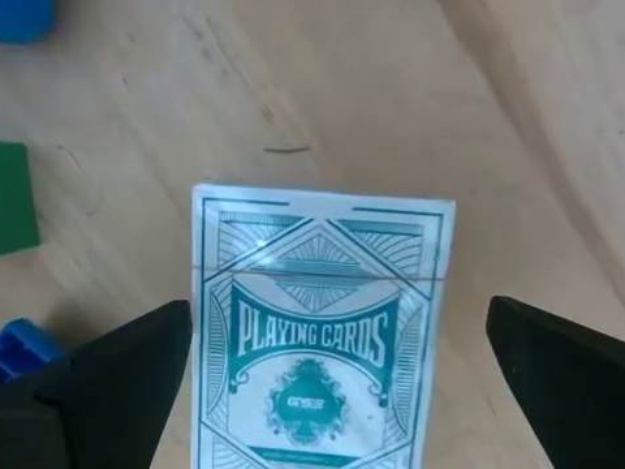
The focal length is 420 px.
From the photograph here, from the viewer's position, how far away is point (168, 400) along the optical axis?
91 millimetres

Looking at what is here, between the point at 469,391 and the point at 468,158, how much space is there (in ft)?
0.23

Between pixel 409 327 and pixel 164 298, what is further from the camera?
pixel 164 298

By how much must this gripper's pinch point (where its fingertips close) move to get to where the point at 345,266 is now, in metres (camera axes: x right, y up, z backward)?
(0.002, 0.012, 0.004)

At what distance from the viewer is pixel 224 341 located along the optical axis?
11.0 cm

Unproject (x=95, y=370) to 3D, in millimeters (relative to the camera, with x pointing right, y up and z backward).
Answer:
(-35, -22, -66)

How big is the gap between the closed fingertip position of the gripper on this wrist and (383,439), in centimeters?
3.7

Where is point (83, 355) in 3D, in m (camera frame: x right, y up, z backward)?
(-0.040, -0.021, -0.072)

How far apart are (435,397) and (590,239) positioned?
6.5 cm

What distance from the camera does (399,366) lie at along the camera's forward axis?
0.357ft

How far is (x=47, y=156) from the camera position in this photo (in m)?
0.12

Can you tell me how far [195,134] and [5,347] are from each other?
7.9 centimetres

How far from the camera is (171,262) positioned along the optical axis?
12.7 centimetres

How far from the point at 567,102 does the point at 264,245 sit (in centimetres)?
9.0

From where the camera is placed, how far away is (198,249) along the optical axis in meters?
0.11

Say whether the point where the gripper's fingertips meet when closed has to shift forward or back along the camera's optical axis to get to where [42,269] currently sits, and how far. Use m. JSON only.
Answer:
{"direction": "forward", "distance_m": 0.019}

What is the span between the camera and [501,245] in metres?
0.12

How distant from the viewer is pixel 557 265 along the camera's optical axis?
0.402ft

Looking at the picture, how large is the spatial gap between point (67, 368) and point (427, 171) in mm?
98

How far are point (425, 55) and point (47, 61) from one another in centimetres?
10.7

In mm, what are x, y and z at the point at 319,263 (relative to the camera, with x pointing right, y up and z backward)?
(2, -7, -106)

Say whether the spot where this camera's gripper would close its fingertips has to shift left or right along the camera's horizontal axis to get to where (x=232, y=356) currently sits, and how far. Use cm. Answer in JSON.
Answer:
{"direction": "left", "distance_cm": 2.7}

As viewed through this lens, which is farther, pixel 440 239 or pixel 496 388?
pixel 496 388

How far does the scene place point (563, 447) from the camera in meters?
0.08
